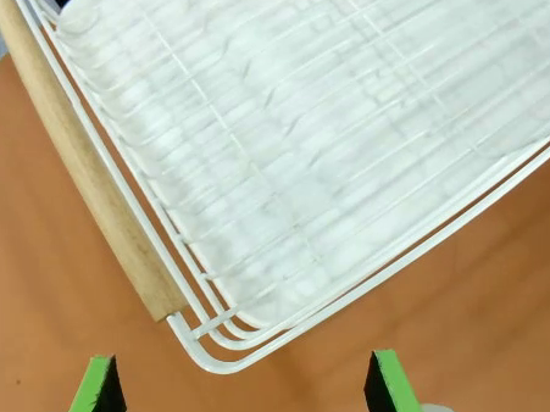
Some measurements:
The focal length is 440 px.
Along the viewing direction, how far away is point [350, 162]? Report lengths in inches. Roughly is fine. 12in
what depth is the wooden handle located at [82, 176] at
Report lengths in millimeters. 171mm
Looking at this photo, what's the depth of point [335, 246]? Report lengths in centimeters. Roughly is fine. 29cm
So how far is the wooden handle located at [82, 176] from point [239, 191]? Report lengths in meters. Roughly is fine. 0.14m
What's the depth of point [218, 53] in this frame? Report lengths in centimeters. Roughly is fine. 32cm
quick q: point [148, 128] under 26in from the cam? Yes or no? Yes
